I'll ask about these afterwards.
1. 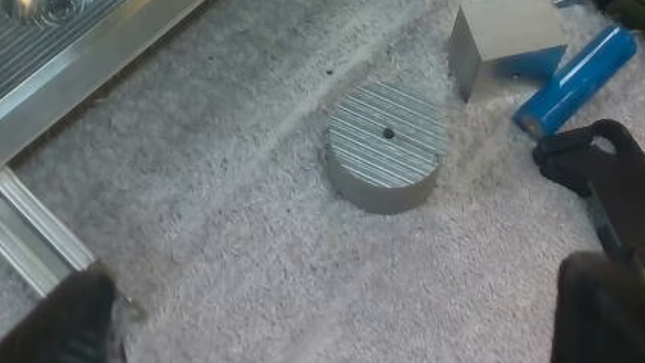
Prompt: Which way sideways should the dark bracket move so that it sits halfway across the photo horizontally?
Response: left

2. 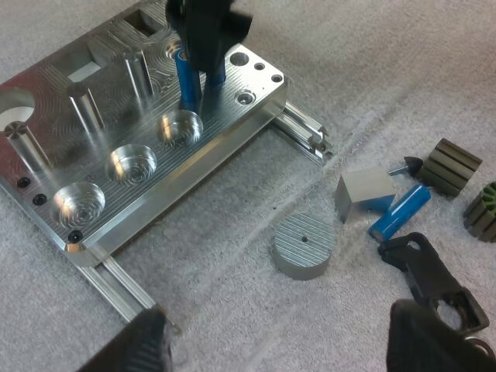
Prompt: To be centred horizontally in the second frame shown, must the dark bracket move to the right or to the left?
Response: left

